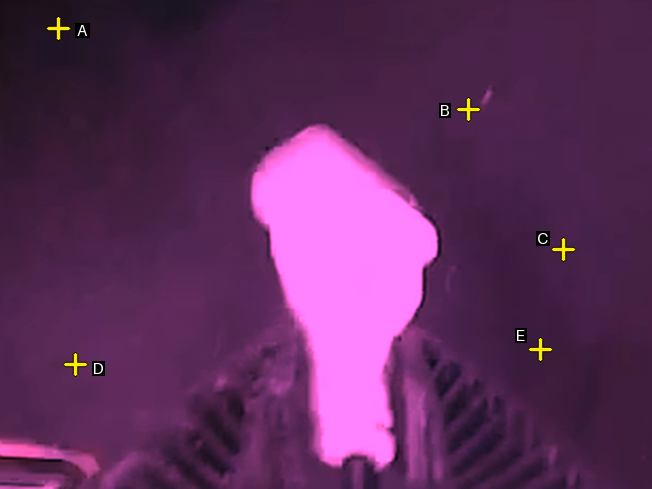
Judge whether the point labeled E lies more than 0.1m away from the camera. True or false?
True.
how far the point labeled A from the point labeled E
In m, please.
0.12m.
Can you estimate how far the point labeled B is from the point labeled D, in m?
0.10m.
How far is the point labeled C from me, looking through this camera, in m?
0.21m.
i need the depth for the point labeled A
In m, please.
0.19m.
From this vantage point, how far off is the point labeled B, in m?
0.20m.
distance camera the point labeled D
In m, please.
0.21m.
